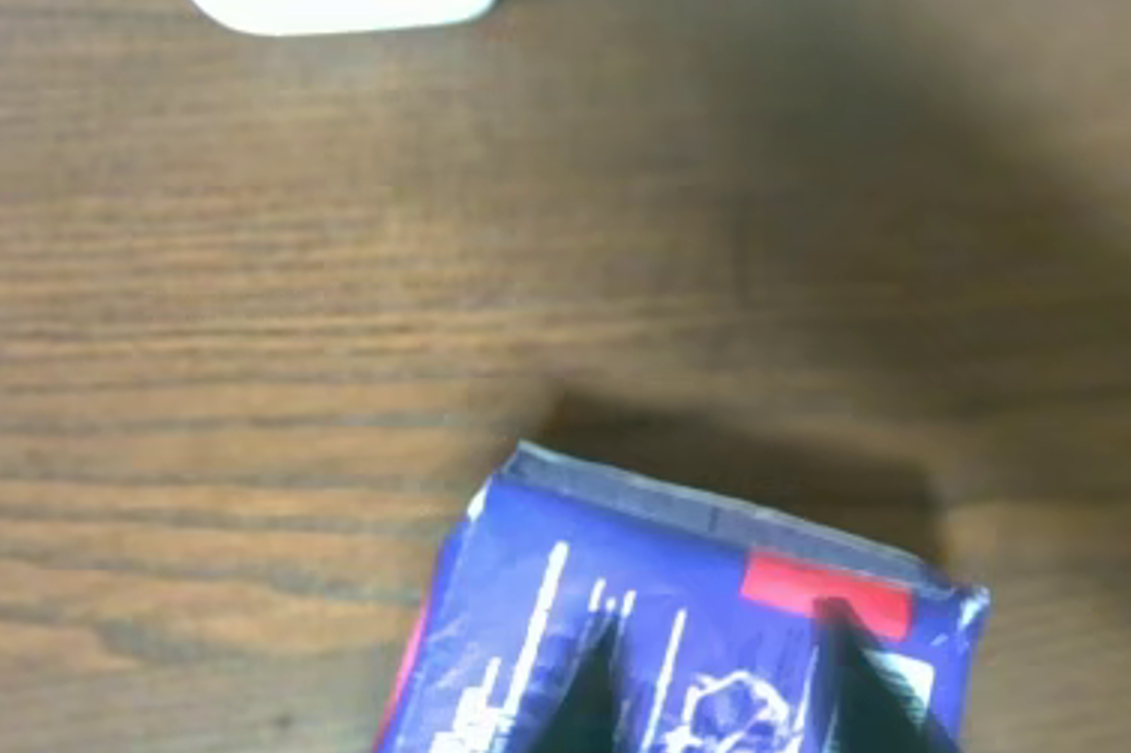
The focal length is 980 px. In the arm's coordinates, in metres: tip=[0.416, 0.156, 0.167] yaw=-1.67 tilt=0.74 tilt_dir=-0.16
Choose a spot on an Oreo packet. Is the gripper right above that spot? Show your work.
Oreo packet: at (583, 550)
Where the gripper would land: (673, 668)
Offset right in the picture: about -0.019 m
Offset up in the picture: about 0.024 m
Picture right, in the arm's axes = (cos(yaw), sin(yaw)) = (cos(-1.67), sin(-1.67)) = (-0.099, -0.995)
Picture up, in the arm's axes = (-sin(yaw), cos(yaw)) = (0.995, -0.099)
Move = offset right * picture right + offset up * picture up = -0.019 * (-0.099, -0.995) + 0.024 * (0.995, -0.099) = (0.026, 0.017) m
Goal = tip + move = (0.416, 0.156) + (0.026, 0.017) = (0.442, 0.173) m
Length of the move = sqrt(0.026^2 + 0.017^2) = 0.031 m
Lined up (within 0.02 m)? 0.031 >= 0.02, so no
